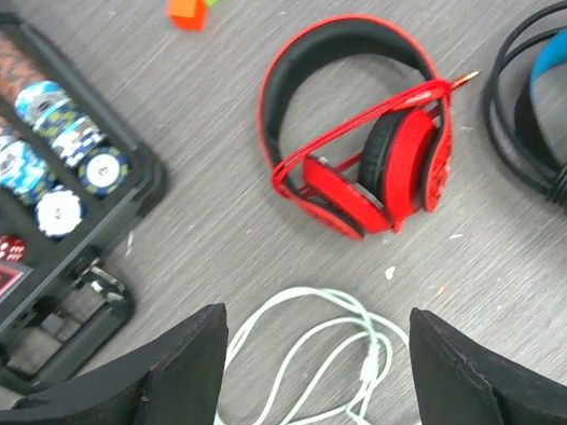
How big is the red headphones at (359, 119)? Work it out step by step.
Physical size ≈ 16.7 cm
Endpoints: (316, 219), (400, 29)
Size in the image = √((400 - 316)² + (219 - 29)²) = 208 px
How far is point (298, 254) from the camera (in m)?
0.418
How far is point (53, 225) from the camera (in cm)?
38.8
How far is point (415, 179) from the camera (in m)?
0.344
